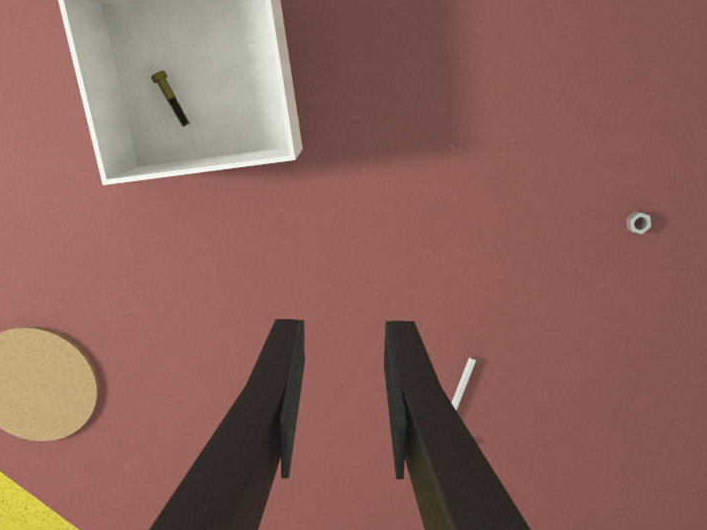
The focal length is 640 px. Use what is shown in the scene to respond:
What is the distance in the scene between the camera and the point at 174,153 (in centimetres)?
40.2

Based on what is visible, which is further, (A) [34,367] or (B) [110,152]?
(A) [34,367]

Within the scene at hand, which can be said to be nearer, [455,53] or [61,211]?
[455,53]

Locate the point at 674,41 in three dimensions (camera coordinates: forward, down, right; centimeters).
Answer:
(38.8, -13.7, 19.6)

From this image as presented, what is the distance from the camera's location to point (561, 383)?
0.452m

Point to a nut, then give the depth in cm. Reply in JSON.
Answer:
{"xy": [644, 224], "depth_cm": 41.6}

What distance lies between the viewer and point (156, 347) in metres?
0.442

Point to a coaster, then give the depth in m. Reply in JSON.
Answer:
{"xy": [42, 384], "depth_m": 0.445}

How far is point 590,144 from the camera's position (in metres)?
0.405

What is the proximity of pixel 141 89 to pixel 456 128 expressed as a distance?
197 mm

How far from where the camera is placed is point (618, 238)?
0.422 m

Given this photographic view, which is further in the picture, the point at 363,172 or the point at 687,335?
the point at 687,335

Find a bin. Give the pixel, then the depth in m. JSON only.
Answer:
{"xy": [202, 77], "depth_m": 0.390}

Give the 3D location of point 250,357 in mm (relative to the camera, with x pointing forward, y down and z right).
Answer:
(445, 65, -72)

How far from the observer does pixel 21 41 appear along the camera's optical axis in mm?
386

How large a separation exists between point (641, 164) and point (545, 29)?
0.107m

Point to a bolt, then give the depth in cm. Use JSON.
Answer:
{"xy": [170, 96], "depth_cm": 38.5}

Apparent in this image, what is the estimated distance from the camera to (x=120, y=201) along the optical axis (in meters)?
0.414

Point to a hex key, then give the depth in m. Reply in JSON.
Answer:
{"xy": [463, 382], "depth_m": 0.446}

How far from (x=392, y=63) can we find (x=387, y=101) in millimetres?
23

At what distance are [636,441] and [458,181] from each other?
0.777 ft

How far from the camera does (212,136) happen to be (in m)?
0.399
